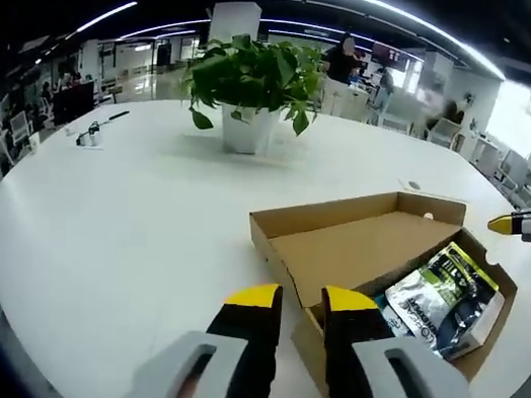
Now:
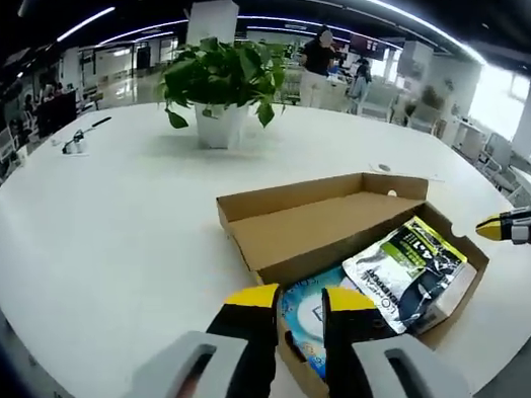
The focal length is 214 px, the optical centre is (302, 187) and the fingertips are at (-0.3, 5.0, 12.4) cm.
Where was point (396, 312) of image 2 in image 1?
[434, 342]
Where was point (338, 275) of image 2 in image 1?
[381, 304]
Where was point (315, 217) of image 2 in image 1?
[357, 240]
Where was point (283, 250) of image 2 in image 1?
[326, 274]
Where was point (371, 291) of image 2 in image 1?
[411, 320]
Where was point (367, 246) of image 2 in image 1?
[408, 273]
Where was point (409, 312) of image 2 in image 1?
[446, 341]
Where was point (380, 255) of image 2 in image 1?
[421, 283]
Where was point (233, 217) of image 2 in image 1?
[270, 234]
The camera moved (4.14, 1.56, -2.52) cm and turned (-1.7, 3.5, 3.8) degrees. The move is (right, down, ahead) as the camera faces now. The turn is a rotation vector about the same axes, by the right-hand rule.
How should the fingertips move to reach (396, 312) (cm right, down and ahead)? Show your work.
Same point in image 1: (434, 342)
Lens distortion: too large to triangulate
Estimated depth ≈ 19.7 cm
Right of the camera ≈ 10.7 cm
Down from the camera ≈ 14.3 cm
From the fingertips = (right, down, depth) - fingertips = (10.7, 14.3, 19.7) - (-0.3, 5.0, 12.4) = (11.0, 9.3, 7.3) cm
Would closing now pinch that exact spot? no
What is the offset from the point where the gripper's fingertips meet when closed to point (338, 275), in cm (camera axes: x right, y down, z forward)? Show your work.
Same point in image 1: (381, 304)
Lens distortion: too large to triangulate
Estimated depth ≈ 24.0 cm
Right of the camera ≈ 4.4 cm
Down from the camera ≈ 10.7 cm
From the fingertips = (right, down, depth) - fingertips = (4.4, 10.7, 24.0) - (-0.3, 5.0, 12.4) = (4.7, 5.7, 11.6) cm
Would closing now pinch that exact spot? no
